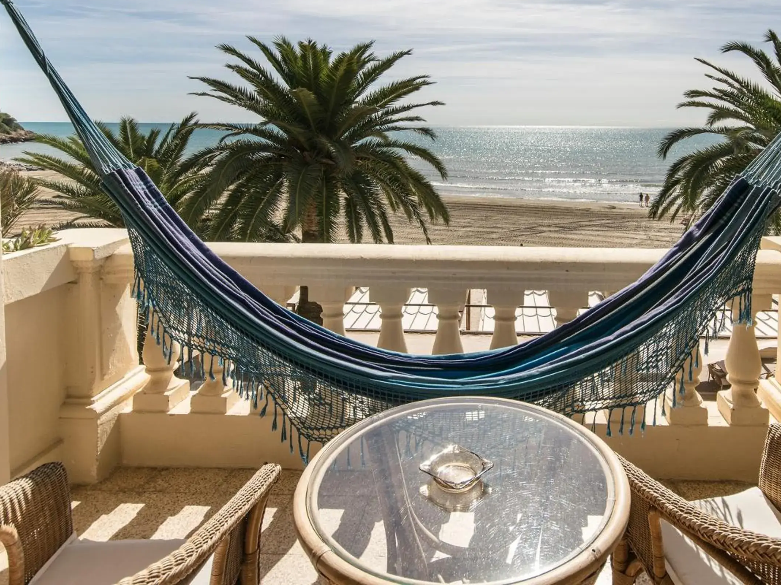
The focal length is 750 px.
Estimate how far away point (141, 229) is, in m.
1.864
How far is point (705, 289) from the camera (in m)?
1.838
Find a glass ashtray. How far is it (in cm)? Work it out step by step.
Pixel: (456, 468)
Edges: (421, 469), (492, 467)
Size in pixels = √((492 − 421)² + (469 − 467)²) = 71 px
True size ≈ 15.4 cm
Depth = focal length × true size / size in pixels = 750 × 15.4 / 71 = 162.7 cm
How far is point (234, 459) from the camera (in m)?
2.069
